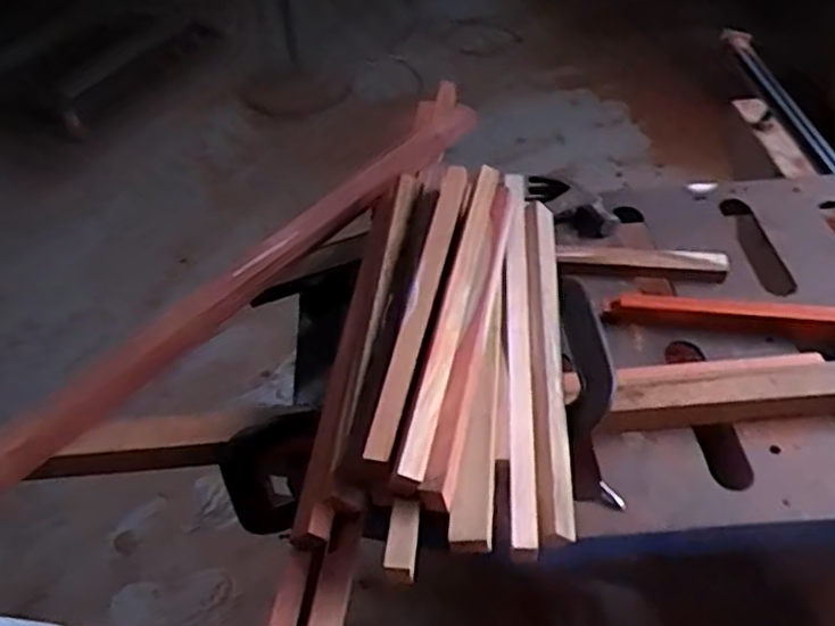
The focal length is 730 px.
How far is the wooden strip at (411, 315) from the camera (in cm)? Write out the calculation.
Opposite edges: (458, 166), (373, 462)
Actual size: about 28.4 cm
Apparent size = sqrt((458 - 373)^2 + (462 - 166)^2) = 308 px
Distance from the camera = focal length * actual size / apparent size = 730 * 28.4 / 308 = 67.3 cm
